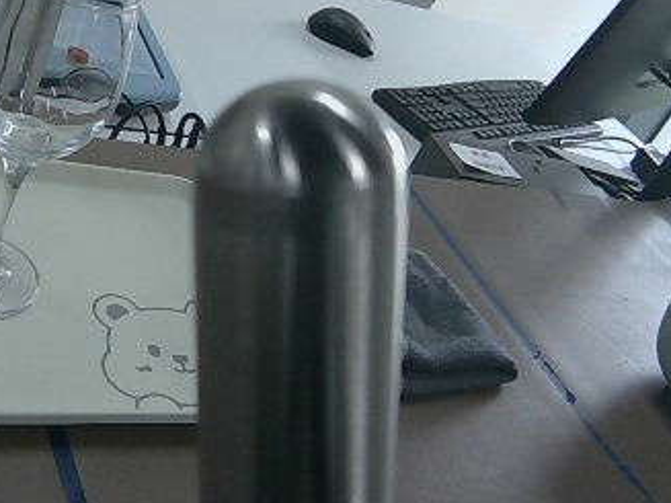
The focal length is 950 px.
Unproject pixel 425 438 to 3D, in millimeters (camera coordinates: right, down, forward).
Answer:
(54, 114, 614)

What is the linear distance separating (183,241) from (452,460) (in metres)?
0.223

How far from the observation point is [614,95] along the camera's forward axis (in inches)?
45.01

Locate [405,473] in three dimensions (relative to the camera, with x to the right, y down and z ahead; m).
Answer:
(0.039, 0.128, 0.580)

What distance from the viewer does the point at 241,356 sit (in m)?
0.088

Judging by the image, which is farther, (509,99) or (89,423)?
(509,99)

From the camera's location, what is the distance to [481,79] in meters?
1.532

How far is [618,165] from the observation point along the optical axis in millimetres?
1463

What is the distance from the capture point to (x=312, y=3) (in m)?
1.498

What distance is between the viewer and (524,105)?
1462 millimetres

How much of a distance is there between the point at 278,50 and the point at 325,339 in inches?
48.25

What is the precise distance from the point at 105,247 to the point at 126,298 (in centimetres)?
4.8

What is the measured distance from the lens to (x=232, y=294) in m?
0.086

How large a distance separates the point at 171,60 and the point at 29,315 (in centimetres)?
62.9

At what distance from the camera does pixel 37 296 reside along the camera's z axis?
21.42 inches

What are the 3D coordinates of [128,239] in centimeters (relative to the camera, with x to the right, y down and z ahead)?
(-13.7, -0.8, 62.4)

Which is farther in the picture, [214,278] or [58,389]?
[58,389]

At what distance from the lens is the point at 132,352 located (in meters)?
0.547

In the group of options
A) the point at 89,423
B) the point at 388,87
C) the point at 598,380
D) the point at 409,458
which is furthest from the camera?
the point at 388,87

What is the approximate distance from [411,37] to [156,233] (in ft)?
3.292

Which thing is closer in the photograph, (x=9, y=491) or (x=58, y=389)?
(x=9, y=491)

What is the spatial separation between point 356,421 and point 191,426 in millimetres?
451

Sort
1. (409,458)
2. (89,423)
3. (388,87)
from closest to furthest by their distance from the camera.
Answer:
1. (89,423)
2. (409,458)
3. (388,87)
